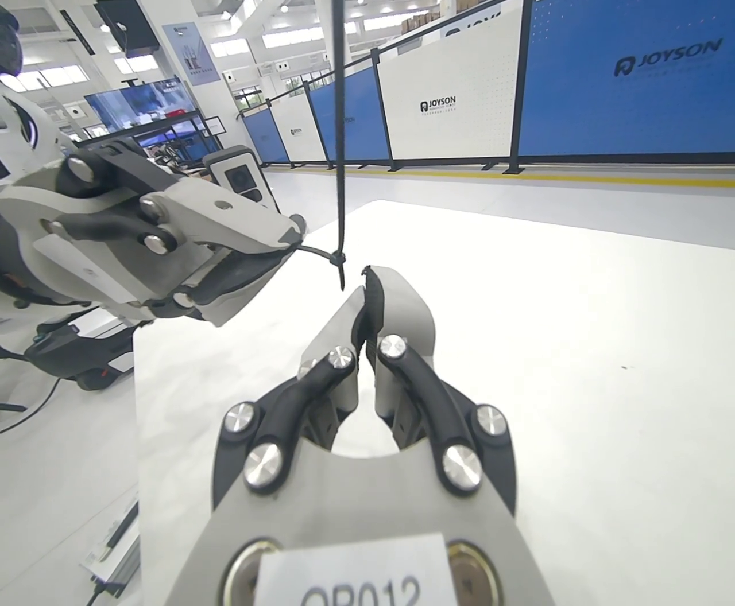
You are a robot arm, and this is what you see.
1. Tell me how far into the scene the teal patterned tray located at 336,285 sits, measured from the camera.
no teal patterned tray visible
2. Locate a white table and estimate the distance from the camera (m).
544,345, 0.25 m
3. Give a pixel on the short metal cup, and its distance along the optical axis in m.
short metal cup not found
